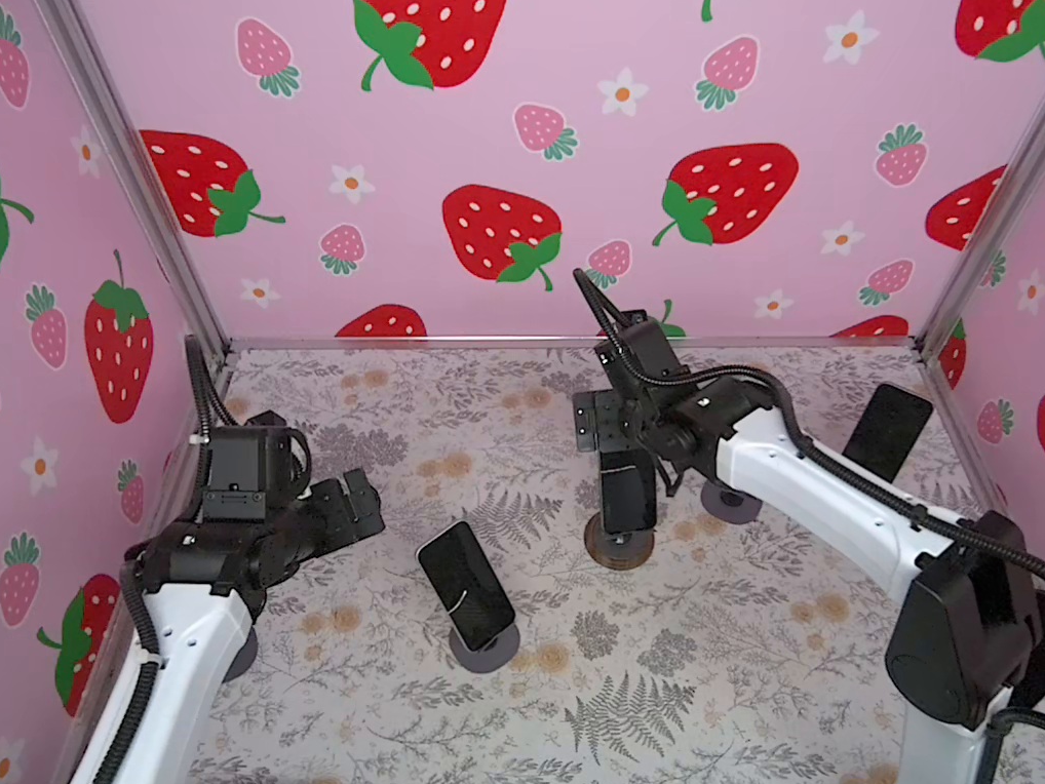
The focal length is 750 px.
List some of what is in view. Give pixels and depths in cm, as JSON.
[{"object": "grey stand", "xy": [486, 659], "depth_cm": 89.9}]
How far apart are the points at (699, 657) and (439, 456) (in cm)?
45.3
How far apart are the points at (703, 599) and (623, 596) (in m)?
0.101
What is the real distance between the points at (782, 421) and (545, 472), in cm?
51.9
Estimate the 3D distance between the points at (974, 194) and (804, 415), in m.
0.388
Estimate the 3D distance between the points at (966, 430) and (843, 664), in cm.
50.5
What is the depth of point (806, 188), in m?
1.062
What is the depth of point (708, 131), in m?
0.997
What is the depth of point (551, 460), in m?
1.095
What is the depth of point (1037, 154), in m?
0.981
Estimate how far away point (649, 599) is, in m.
0.952
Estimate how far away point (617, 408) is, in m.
0.802
